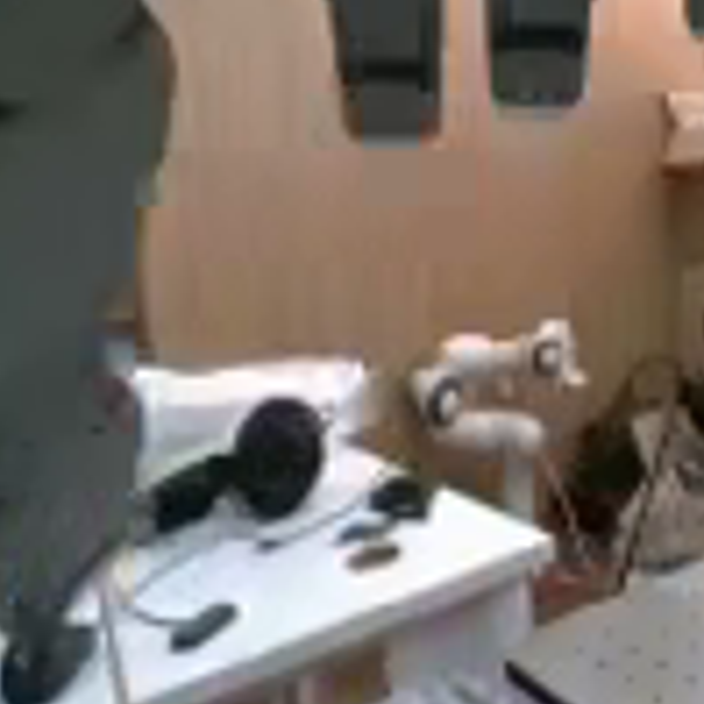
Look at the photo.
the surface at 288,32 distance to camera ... 2.8 metres.
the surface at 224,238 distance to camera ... 2.7 metres.
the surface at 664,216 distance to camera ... 3.4 metres.
